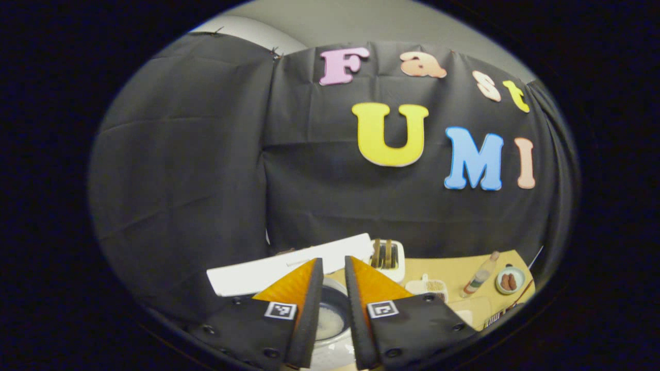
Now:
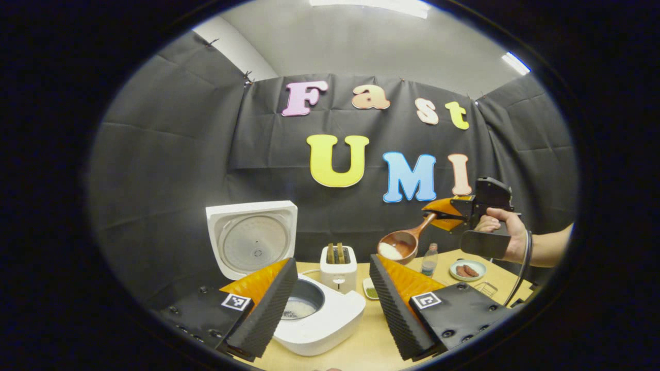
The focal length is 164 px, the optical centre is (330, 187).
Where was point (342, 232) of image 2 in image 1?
[395, 220]
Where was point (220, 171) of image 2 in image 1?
[254, 149]
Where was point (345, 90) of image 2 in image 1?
[391, 56]
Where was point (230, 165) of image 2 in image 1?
[265, 141]
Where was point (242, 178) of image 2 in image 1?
[280, 156]
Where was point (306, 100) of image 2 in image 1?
[346, 67]
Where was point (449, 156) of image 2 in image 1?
[516, 140]
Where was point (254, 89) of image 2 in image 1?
[285, 62]
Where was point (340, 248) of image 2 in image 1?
[388, 244]
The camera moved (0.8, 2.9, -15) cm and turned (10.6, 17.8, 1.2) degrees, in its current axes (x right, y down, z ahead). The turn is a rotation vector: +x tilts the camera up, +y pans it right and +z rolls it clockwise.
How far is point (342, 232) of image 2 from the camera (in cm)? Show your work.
Same point in image 1: (395, 220)
Lens distortion: too large to triangulate
Estimated depth ≈ 92.4 cm
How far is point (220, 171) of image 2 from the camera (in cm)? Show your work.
Same point in image 1: (254, 149)
Lens distortion: too large to triangulate
Estimated depth ≈ 81.6 cm
